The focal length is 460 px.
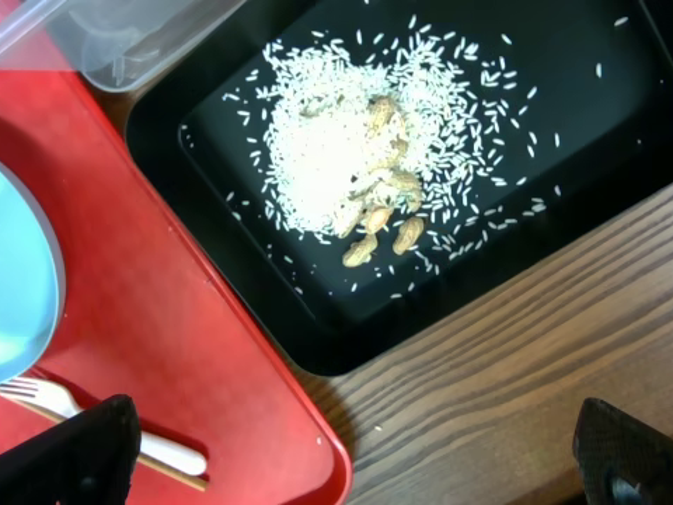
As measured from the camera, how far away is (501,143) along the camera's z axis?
0.825ft

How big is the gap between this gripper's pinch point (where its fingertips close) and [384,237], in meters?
0.189

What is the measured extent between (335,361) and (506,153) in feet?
0.520

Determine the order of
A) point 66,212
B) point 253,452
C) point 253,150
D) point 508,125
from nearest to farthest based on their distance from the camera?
point 508,125 → point 253,150 → point 66,212 → point 253,452

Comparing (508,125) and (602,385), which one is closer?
(508,125)

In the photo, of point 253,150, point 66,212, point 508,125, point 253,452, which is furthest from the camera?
point 253,452

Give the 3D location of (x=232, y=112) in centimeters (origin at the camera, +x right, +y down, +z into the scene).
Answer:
(-6.1, -8.2, 26.8)

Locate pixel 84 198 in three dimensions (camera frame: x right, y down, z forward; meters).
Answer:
(-0.162, -0.035, 0.299)

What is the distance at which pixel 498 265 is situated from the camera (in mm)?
259

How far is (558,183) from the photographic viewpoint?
0.833 ft

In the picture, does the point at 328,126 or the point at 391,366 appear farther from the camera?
the point at 391,366

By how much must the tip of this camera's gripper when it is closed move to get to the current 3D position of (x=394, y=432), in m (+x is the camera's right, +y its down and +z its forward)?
(0.038, 0.093, 0.225)

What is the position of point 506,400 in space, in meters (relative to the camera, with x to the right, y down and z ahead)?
(0.115, 0.100, 0.300)

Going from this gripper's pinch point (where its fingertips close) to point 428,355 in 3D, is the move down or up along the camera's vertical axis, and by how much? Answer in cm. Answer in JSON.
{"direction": "down", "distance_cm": 3.4}

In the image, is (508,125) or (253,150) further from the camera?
(253,150)

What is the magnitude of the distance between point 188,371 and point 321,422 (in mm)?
101

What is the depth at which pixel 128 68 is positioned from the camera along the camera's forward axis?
266 mm

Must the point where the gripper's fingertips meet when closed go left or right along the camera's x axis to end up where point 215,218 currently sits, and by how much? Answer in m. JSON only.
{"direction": "left", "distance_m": 0.077}

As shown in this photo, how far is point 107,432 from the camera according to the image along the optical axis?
8.5 cm

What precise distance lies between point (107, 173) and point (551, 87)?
0.268 meters

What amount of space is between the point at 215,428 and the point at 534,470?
0.759 ft

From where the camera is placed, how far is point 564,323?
27.9 cm

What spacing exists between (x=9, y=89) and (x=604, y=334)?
0.400 meters

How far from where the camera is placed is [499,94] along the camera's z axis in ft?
0.802

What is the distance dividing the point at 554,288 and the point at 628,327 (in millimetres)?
54

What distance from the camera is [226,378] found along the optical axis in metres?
0.323

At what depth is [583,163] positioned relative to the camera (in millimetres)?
249
